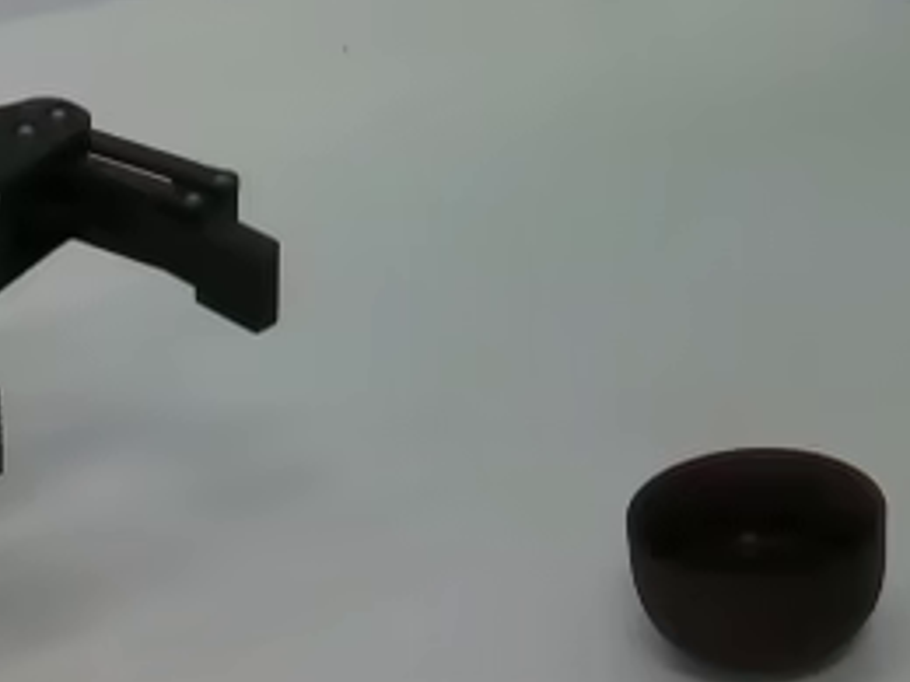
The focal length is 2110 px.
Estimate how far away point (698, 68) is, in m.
0.806
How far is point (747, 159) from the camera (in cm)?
70.6
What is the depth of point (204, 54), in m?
0.869
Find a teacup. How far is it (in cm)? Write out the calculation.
Location: (761, 554)
Edge pixels: (631, 564), (883, 564)
Size in the image = 883 − 631 = 252 px
True size ≈ 4.9 cm
Distance from the camera = focal length × true size ÷ size in the image = 2110 × 4.9 ÷ 252 = 41.0 cm
